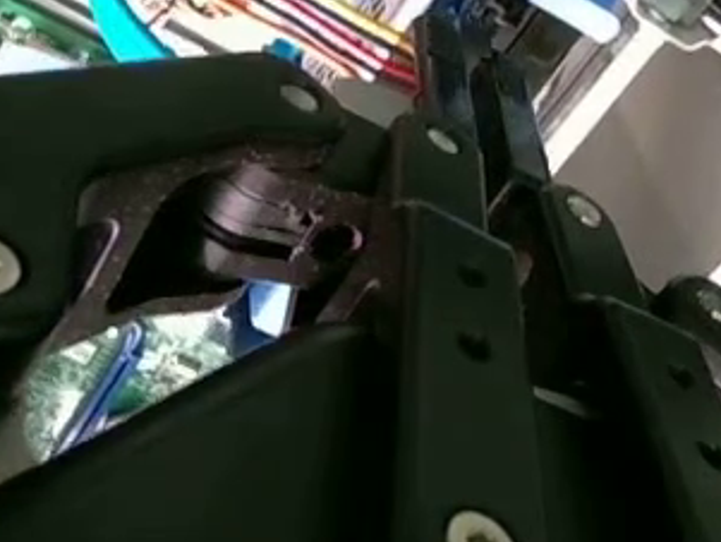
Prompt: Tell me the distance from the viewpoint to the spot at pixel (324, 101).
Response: 11.6 centimetres.

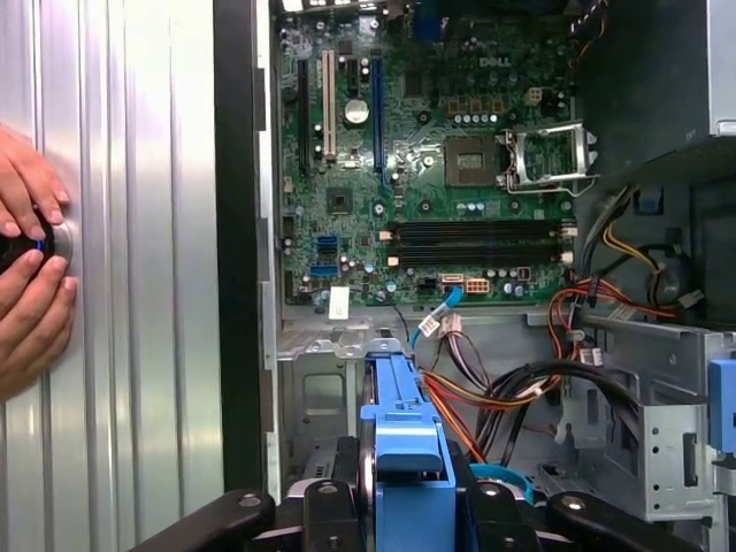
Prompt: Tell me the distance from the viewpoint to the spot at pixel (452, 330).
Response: 38.0 centimetres.

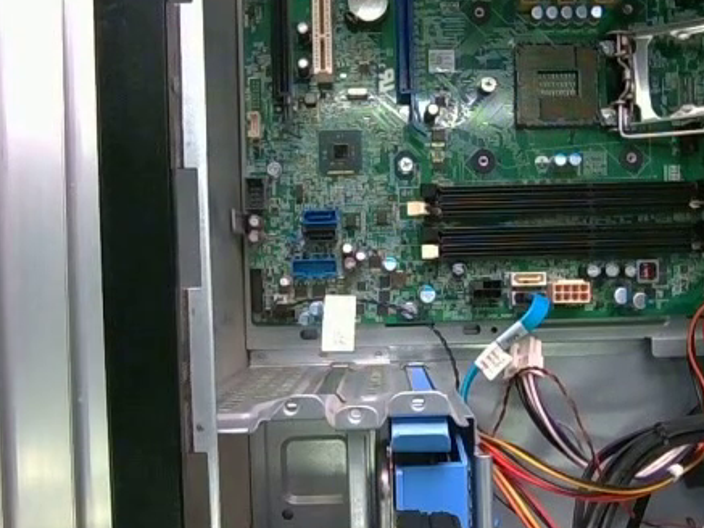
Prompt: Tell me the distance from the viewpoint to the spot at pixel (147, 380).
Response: 16.7 centimetres.

